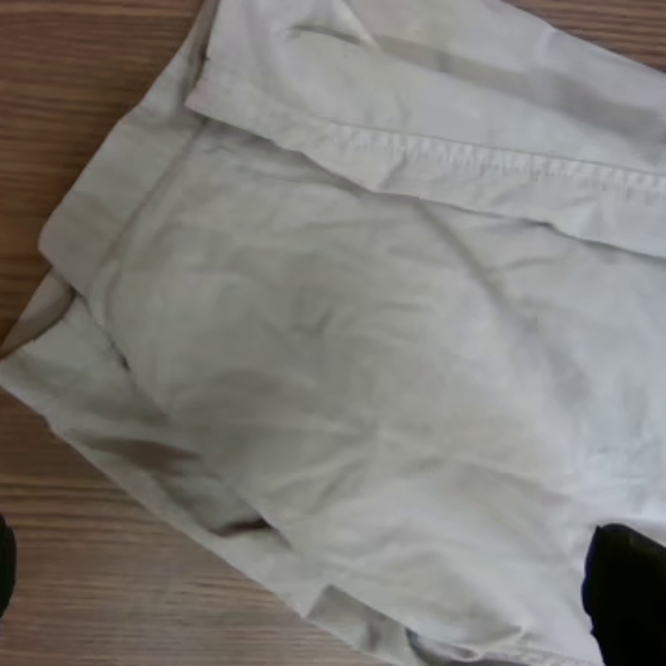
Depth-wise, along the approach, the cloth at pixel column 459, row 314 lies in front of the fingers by 19.7 cm.
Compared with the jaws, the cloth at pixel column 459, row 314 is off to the right.
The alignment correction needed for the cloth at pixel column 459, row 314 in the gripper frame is 7.6 cm right and 4.8 cm down.
